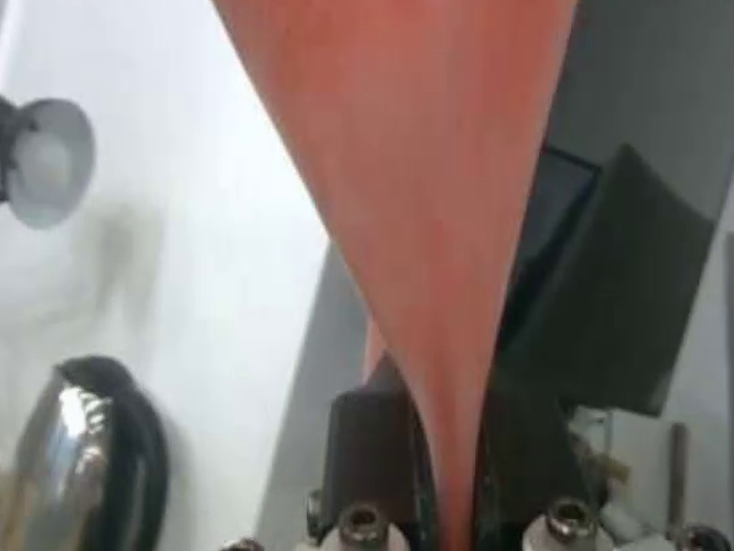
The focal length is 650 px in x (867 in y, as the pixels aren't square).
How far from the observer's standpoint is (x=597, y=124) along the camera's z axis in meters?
0.698

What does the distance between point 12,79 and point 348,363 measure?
2.627 ft

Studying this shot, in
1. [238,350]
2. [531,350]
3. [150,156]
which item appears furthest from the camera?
[150,156]

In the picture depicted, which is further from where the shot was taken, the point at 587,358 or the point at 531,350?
the point at 587,358

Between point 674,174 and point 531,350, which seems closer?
point 531,350

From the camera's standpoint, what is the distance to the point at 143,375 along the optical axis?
0.936 m

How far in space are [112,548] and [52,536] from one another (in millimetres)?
73

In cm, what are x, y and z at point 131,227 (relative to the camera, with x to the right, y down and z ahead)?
(-35.0, -5.2, 97.8)

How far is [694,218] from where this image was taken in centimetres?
113.6

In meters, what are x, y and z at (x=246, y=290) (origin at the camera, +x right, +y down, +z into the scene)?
(-0.152, 0.016, 0.828)

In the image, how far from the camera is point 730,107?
113.7 centimetres

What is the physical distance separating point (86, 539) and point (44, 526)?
0.051m

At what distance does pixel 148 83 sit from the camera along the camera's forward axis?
977mm

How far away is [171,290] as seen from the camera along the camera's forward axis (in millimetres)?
915

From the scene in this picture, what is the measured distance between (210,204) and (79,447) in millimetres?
283

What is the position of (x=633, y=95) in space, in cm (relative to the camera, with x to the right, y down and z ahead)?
(31.3, -15.7, 75.8)

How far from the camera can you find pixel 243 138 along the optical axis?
0.852 m

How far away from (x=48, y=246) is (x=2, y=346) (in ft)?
0.597

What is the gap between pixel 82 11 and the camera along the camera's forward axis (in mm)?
1097

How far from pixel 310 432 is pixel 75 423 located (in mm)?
284

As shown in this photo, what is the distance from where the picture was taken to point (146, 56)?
0.985 m

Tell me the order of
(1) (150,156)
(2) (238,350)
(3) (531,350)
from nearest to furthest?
1. (3) (531,350)
2. (2) (238,350)
3. (1) (150,156)

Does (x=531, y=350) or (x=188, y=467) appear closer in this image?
(x=531, y=350)
